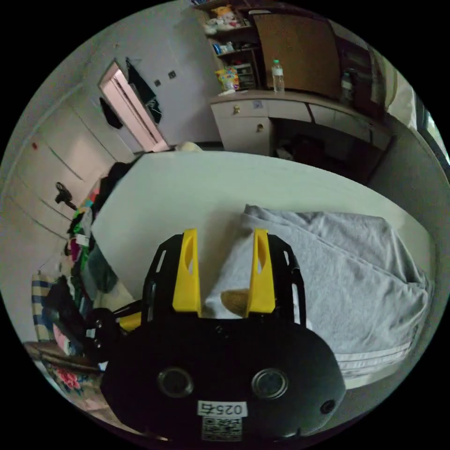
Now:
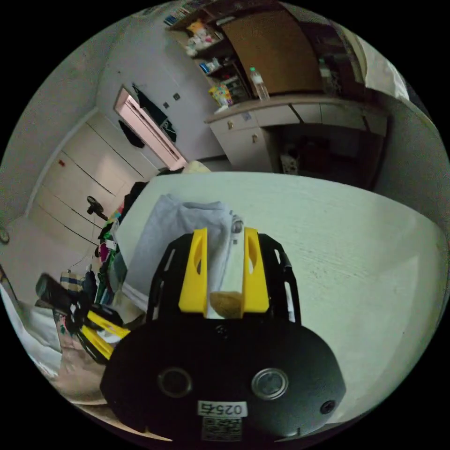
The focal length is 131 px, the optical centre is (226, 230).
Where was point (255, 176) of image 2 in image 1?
[317, 172]
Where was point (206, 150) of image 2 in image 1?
[192, 135]
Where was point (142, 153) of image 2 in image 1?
[118, 135]
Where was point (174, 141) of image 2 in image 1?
[157, 122]
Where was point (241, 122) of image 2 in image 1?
[249, 109]
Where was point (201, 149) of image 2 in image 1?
[186, 133]
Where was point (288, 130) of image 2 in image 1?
[285, 126]
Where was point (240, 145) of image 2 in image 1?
[240, 133]
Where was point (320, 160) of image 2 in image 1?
[314, 159]
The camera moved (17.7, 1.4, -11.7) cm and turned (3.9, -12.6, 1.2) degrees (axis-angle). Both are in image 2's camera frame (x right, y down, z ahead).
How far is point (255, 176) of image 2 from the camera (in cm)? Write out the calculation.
In image 1: (317, 172)
Lens distortion: too large to triangulate
Estimated depth ≈ 31.4 cm
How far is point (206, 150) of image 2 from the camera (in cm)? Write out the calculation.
In image 1: (192, 135)
Lens distortion: too large to triangulate
Estimated depth ≈ 199.3 cm
